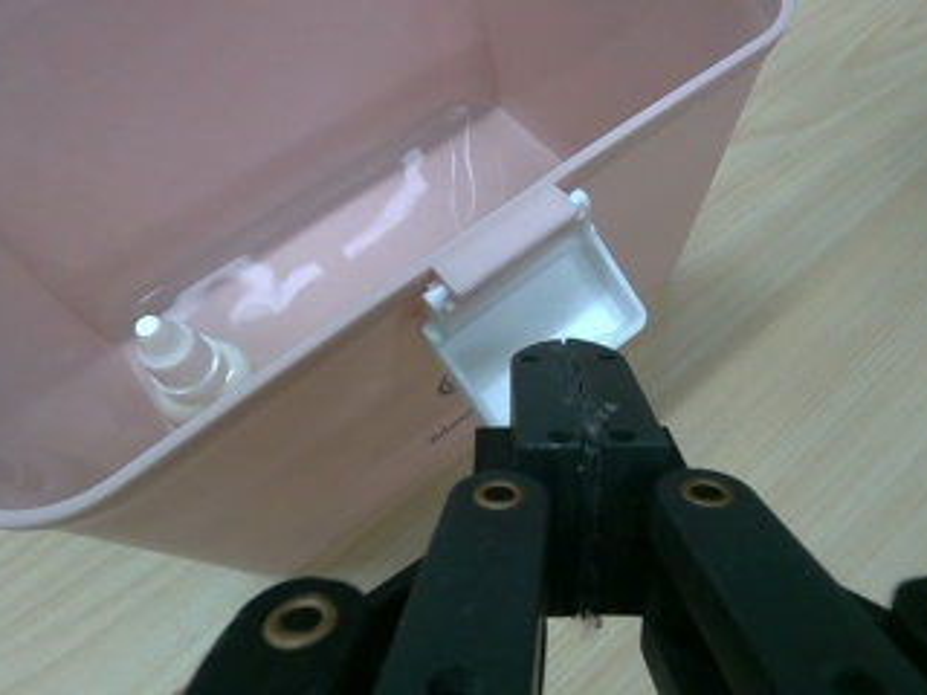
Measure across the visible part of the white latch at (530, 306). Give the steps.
Actual span ≈ 4.6 cm
Opposite edges: (443, 364), (611, 255)
Span in pixels = √((611 - 443)² + (364 - 255)²) = 200 px
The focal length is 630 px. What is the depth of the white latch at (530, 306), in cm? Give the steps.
Distance from the camera = focal length · actual span / span in pixels = 630 · 4.6 / 200 = 14.5 cm
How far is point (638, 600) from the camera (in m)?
0.080
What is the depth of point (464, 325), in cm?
13.3
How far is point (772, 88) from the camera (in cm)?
31.4
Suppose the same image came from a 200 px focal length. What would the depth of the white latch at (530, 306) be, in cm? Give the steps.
Distance from the camera = focal length · actual span / span in pixels = 200 · 4.6 / 200 = 4.6 cm
